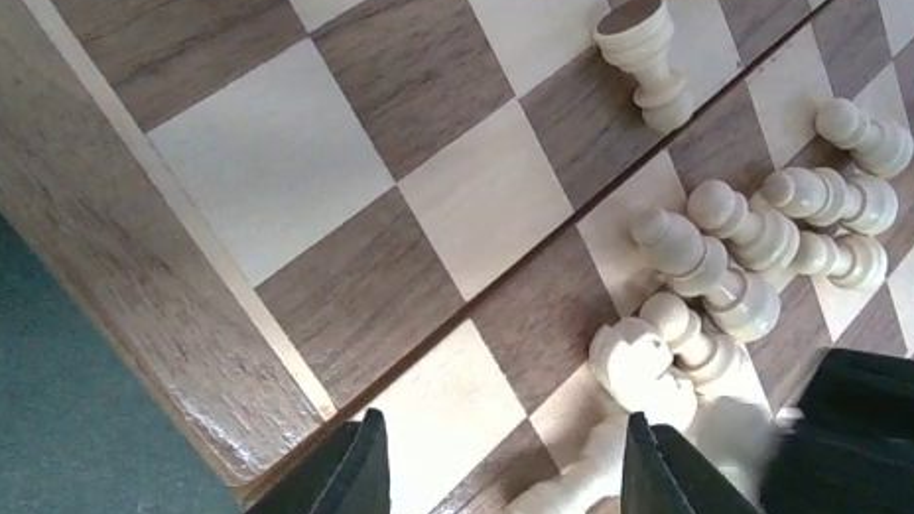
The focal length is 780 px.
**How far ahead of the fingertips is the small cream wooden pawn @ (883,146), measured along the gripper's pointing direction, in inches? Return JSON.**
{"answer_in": 4.7}

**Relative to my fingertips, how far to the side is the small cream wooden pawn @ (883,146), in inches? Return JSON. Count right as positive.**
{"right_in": 3.9}

